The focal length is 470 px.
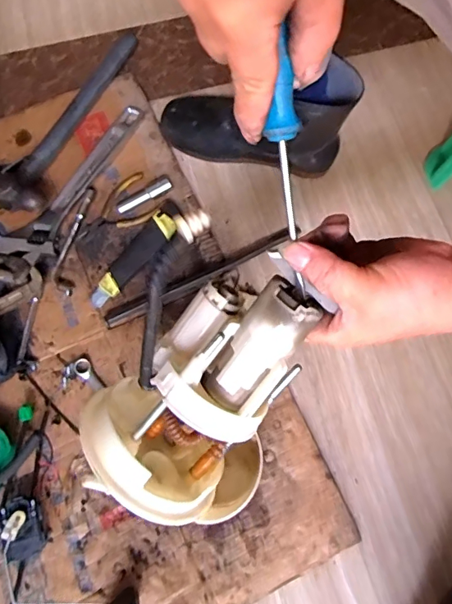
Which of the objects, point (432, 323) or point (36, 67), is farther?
point (36, 67)

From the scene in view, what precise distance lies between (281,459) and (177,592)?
0.570ft

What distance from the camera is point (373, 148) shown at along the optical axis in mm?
645

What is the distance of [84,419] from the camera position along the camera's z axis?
0.352 metres

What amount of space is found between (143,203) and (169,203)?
35 millimetres

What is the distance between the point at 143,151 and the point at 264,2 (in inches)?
19.93

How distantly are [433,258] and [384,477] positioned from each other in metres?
0.345

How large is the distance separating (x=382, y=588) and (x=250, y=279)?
36.4 cm

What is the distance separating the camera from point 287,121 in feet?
0.786

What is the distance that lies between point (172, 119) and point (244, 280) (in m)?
0.245

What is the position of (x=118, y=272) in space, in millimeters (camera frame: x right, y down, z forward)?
(-136, -38, 594)

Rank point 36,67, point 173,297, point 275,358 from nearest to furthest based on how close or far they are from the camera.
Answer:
1. point 275,358
2. point 173,297
3. point 36,67

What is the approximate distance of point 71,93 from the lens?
694mm

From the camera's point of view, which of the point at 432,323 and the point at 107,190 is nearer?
the point at 432,323

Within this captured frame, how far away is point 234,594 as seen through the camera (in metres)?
0.516

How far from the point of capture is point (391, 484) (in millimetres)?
532

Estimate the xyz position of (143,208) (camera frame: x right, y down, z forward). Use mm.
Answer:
(-113, -129, 628)

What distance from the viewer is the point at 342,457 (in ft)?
1.797

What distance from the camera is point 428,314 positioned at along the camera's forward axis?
0.887ft

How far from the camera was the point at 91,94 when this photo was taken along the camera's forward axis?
659 millimetres

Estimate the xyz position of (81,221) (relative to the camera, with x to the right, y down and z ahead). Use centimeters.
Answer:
(-19.3, -10.8, 62.2)

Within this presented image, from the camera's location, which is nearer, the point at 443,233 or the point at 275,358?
the point at 275,358

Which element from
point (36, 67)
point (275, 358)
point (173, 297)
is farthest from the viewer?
point (36, 67)
